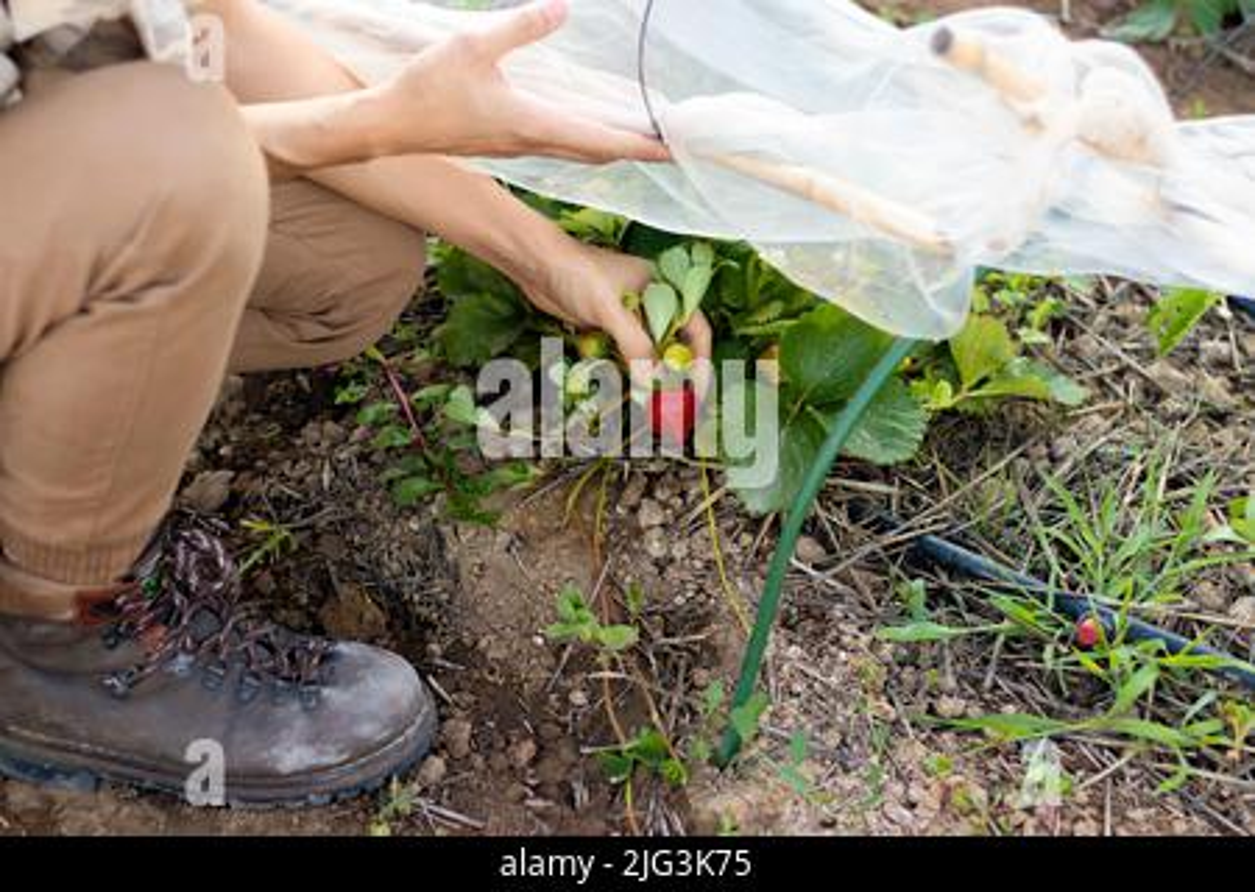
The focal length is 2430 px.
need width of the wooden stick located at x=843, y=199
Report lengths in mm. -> roughly 25 mm
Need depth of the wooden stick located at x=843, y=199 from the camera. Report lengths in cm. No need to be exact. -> Looks like 186 cm.
